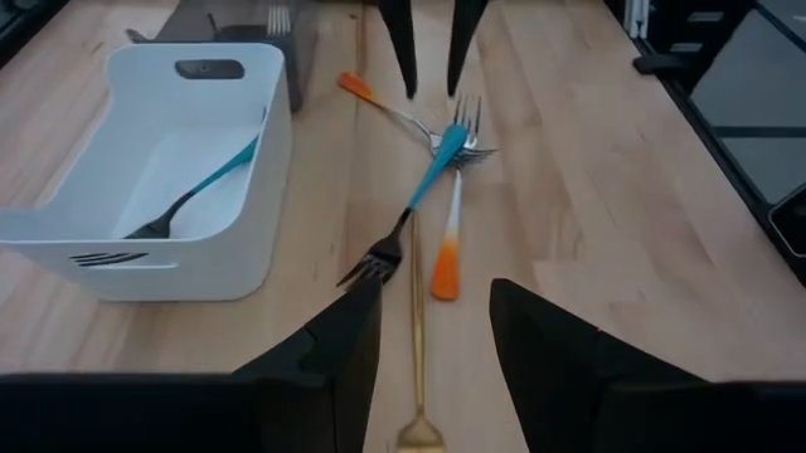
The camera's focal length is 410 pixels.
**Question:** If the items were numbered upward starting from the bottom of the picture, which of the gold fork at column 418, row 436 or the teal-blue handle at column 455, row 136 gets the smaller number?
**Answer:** The gold fork.

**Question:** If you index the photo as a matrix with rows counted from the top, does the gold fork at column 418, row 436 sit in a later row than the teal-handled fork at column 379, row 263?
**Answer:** Yes.

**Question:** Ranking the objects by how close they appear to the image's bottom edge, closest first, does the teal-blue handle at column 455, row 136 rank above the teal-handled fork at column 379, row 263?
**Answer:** No.

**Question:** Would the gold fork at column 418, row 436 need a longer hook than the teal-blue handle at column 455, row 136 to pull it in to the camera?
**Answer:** No.

